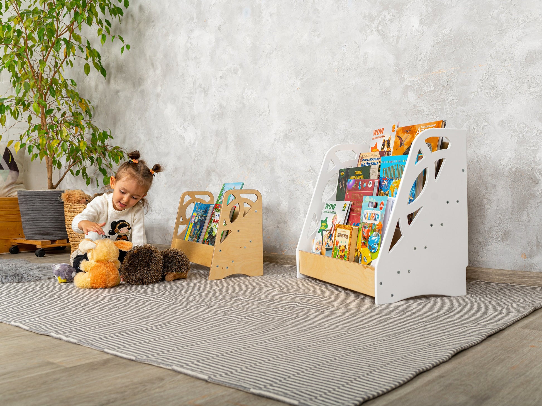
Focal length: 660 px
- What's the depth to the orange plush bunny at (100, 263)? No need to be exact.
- 279 centimeters
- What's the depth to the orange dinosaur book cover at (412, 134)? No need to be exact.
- 266 centimeters
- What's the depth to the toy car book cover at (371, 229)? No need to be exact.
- 259 centimeters
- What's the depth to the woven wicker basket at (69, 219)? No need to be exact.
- 378 centimeters
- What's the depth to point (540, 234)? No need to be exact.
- 261 centimeters
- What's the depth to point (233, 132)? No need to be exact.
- 363 centimeters
